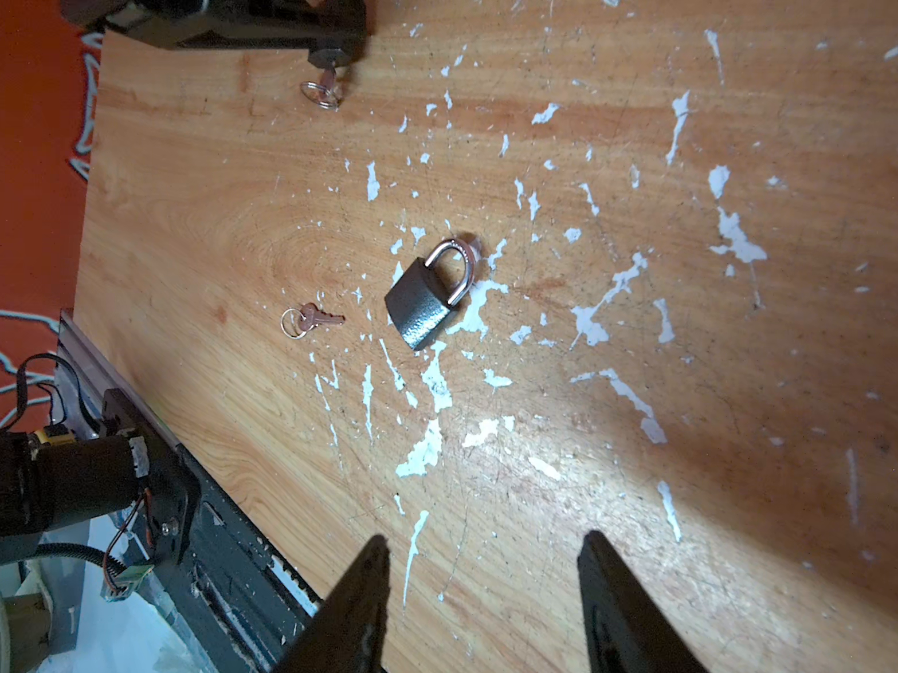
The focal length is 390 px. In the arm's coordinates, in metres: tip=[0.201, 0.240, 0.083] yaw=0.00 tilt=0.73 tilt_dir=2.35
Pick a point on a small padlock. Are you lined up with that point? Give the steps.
Small padlock: pixel (422, 304)
Spot straight below the gripper: (577, 472)
Offset right in the image ≈ -0.068 m
Offset up in the image ≈ 0.066 m
Image right, in the arm's axes = (cos(yaw), sin(yaw)) = (cos(0.00), sin(0.00)) = (1.000, 0.000)
Image up, in the arm's axes = (-sin(yaw), cos(yaw)) = (0.000, 1.000)
Move = offset right * image right + offset up * image up = -0.068 * (1.000, 0.000) + 0.066 * (0.000, 1.000) = (-0.068, 0.066) m
New position = tip + move = (0.201, 0.240) + (-0.068, 0.066) = (0.133, 0.306) m
Distance to move = sqrt((-0.068)^2 + 0.066^2) = 0.095 m
Lined up (within 0.02 m)? 0.095 >= 0.02, so no
